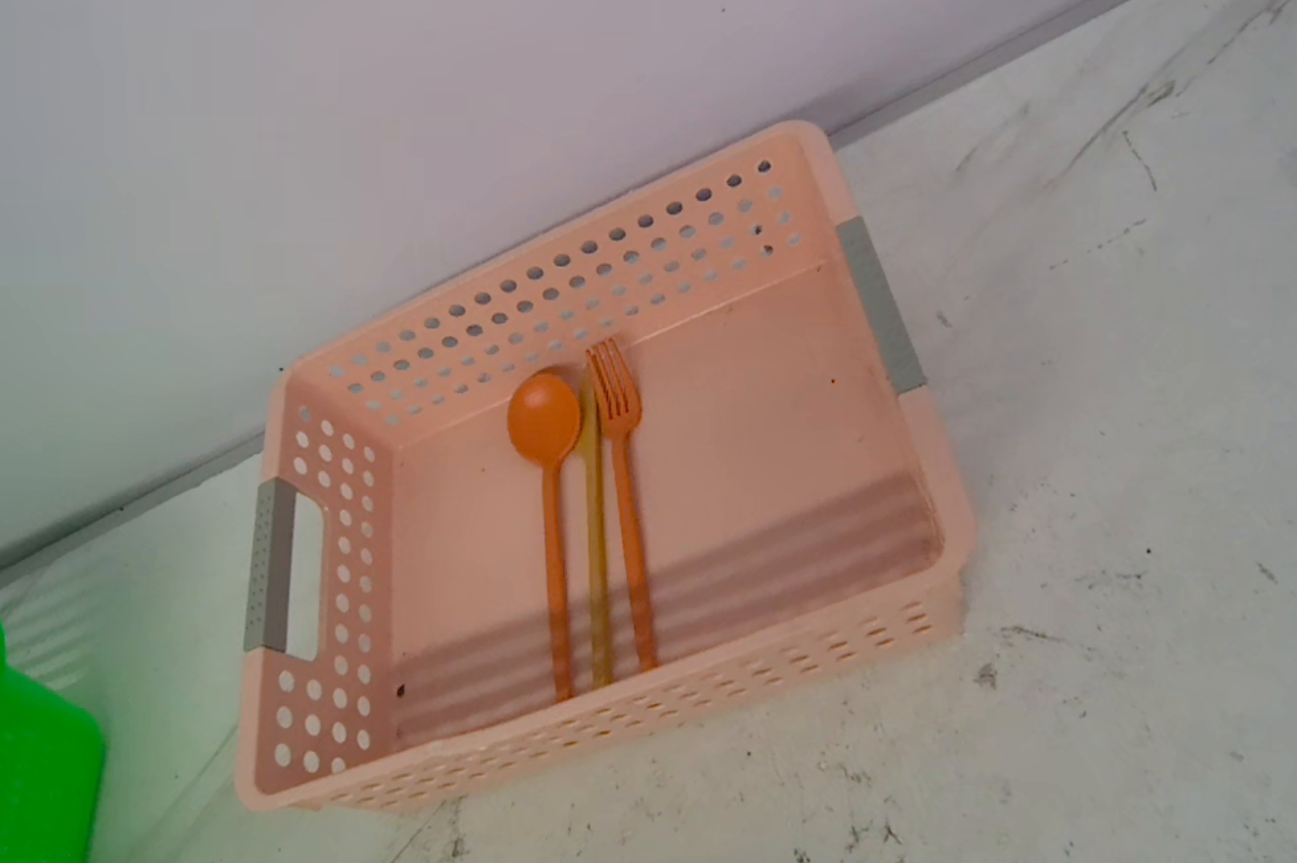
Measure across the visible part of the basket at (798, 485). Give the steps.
Physical size ≈ 29.5 cm
Edge pixels: (252, 587), (916, 362)
Size in pixels = sqrt((916 - 252)^2 + (587 - 362)^2) = 701 px
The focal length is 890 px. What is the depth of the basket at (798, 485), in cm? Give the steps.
Depth = focal length * physical size / size in pixels = 890 * 29.5 / 701 = 37.5 cm
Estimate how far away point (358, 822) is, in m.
0.418
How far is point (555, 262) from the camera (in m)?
0.427
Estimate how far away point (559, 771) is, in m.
0.389
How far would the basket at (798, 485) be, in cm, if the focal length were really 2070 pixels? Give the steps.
Depth = focal length * physical size / size in pixels = 2070 * 29.5 / 701 = 87.1 cm
